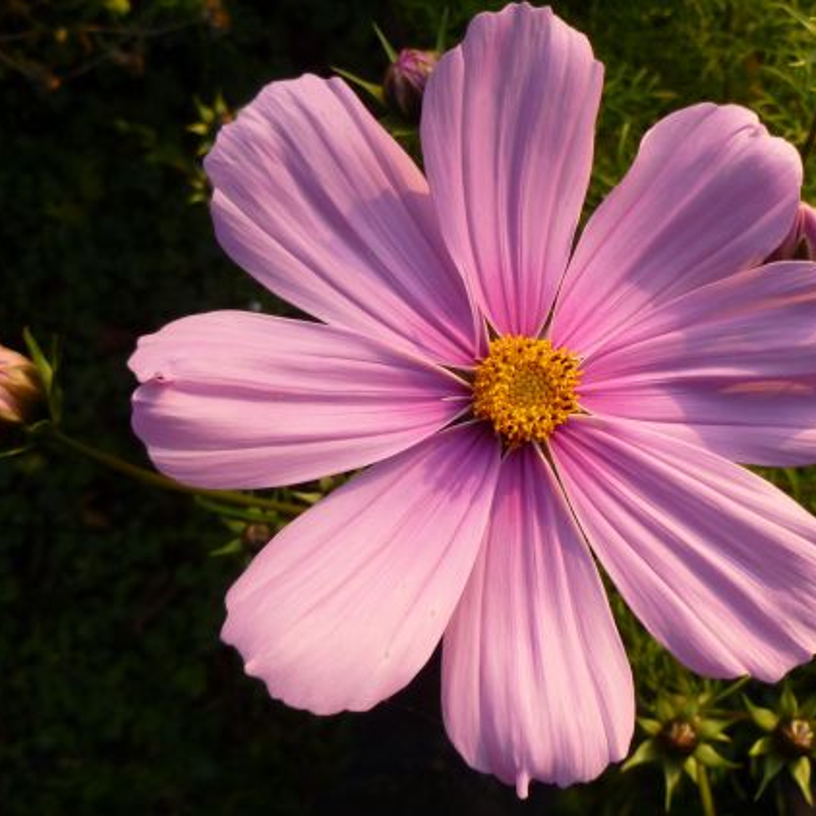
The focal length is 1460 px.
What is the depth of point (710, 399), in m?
0.159
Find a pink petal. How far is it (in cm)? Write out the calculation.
Pixel: (536, 646)
Edge pixels: (524, 449), (544, 778)
Apparent size = sqrt((544 - 524)^2 + (778 - 449)^2) = 330 px
True size: about 3.4 cm
Depth = focal length * true size / apparent size = 1460 * 3.4 / 330 = 15.0 cm
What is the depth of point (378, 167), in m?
0.155
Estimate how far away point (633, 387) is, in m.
0.164
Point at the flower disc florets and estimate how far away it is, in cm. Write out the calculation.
Pixel: (524, 389)
Edge pixels: (503, 439), (546, 341)
Apparent size = sqrt((546 - 503)^2 + (439 - 341)^2) = 107 px
True size: about 1.2 cm
Depth = focal length * true size / apparent size = 1460 * 1.2 / 107 = 16.4 cm
